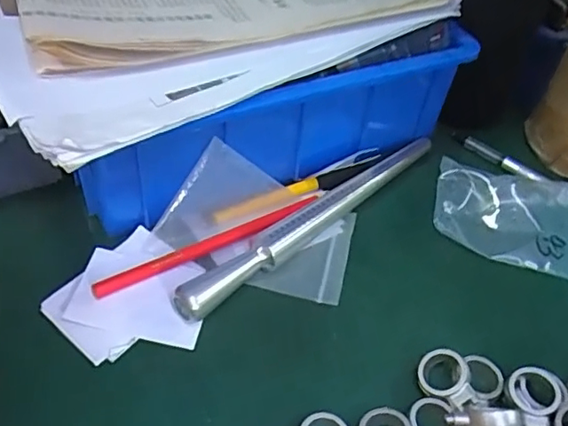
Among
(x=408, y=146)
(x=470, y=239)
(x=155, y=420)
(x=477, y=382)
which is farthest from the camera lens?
(x=408, y=146)

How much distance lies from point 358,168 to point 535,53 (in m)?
0.189

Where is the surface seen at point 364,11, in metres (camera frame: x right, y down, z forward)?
(0.052, -0.131, 0.368)

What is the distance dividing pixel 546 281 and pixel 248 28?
24.9cm

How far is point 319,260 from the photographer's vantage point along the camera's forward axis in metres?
0.358

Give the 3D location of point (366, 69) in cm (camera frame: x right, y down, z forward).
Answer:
(5.3, -9.2, 36.4)

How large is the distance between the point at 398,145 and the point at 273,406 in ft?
0.742

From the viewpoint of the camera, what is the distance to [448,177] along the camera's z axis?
40.4cm

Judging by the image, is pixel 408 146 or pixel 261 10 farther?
pixel 408 146

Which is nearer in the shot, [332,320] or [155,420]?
[155,420]

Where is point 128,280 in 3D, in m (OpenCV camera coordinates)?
(-0.090, 0.039, 0.328)

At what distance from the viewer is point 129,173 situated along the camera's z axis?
35.9 cm

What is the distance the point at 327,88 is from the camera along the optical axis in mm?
351

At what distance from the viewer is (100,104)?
0.311 meters

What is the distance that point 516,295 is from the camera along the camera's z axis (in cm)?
35.6

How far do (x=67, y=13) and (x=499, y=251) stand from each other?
310mm

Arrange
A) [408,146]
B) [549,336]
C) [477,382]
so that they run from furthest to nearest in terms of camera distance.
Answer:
[408,146], [549,336], [477,382]

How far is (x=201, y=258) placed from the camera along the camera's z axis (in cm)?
35.1

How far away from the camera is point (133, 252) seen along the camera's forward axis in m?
0.342

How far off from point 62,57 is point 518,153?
0.370 meters

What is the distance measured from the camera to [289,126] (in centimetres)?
36.5

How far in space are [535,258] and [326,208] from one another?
0.460ft
